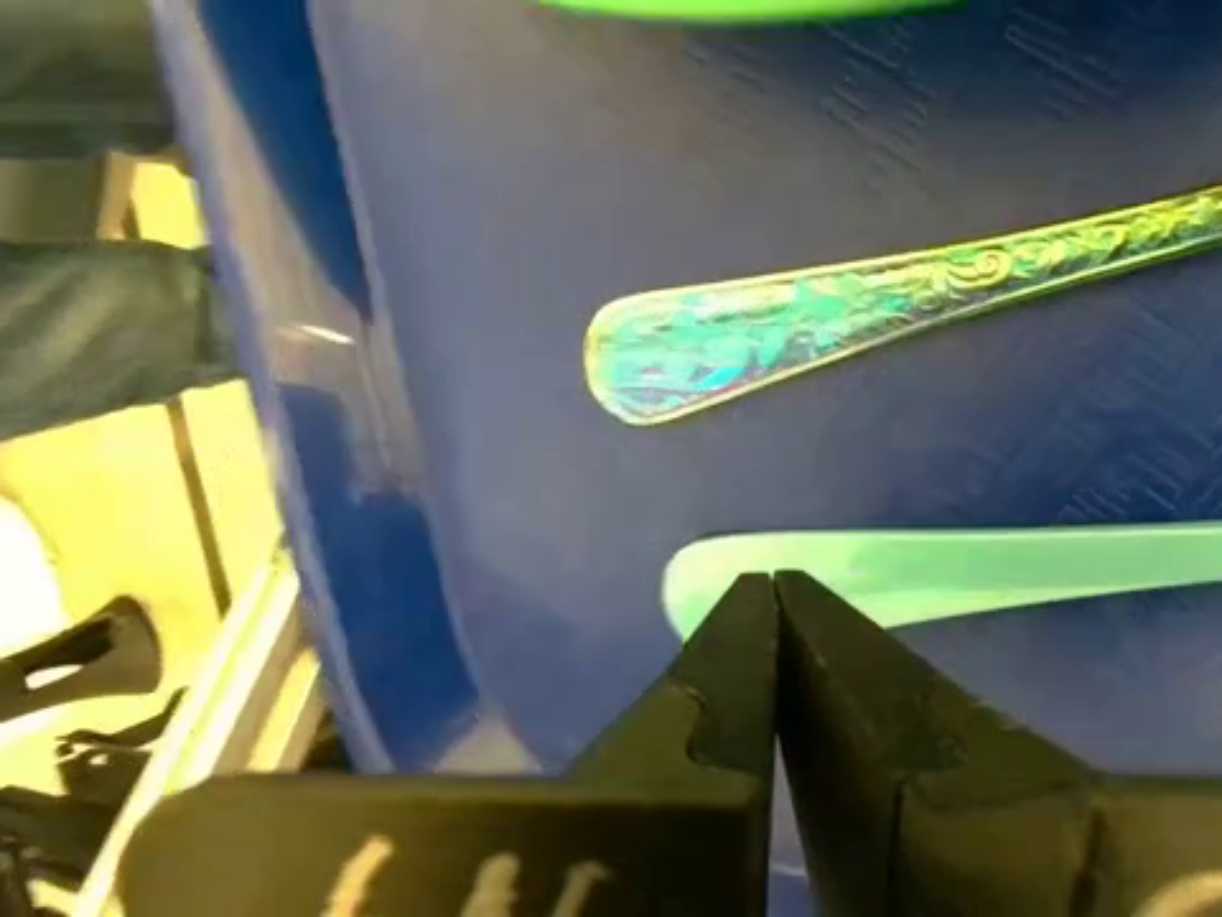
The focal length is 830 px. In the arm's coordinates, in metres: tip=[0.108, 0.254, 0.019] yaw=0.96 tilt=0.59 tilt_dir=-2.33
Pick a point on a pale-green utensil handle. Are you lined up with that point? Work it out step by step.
Pale-green utensil handle: pixel (917, 576)
Spot straight below the gripper: (825, 559)
Gap right in the image ≈ 0.014 m
Gap up in the image ≈ 0.000 m
Image right, in the arm's axes = (cos(yaw), sin(yaw)) = (cos(0.96), sin(0.96)) = (0.574, 0.819)
Image up, in the arm's axes = (-sin(yaw), cos(yaw)) = (-0.819, 0.574)
Move = gap right · image right + gap up · image up = 0.014 · (0.574, 0.819) + 0.000 · (-0.819, 0.574) = (0.008, 0.011) m
Target = tip + move = (0.108, 0.254) + (0.008, 0.011) = (0.116, 0.265) m
Distance to move = √(0.008² + 0.011²) = 0.014 m
Lined up (within 0.02 m)? 0.014 < 0.02, so yes
